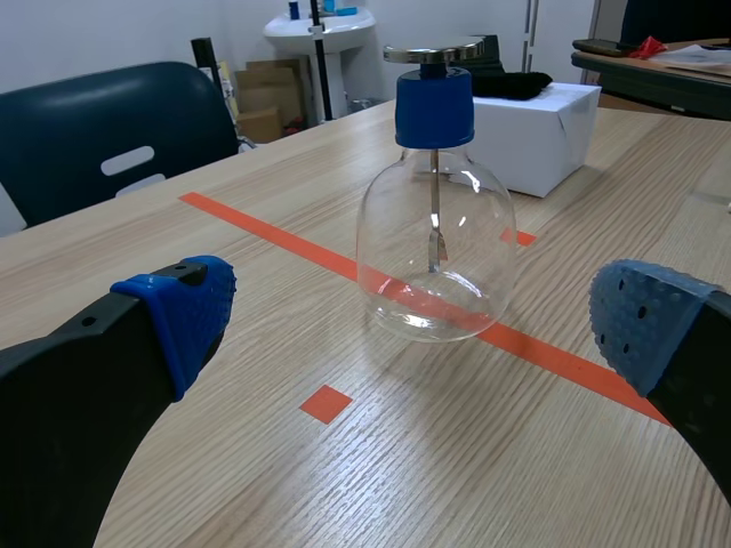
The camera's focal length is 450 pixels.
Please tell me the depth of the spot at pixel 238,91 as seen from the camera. 230.5 centimeters.
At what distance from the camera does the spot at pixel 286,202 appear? 44.1 centimeters or so.
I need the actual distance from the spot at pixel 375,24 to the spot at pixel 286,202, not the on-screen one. Best guess: 207.8 centimeters.
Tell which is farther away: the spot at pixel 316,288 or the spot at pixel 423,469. My answer is the spot at pixel 316,288.
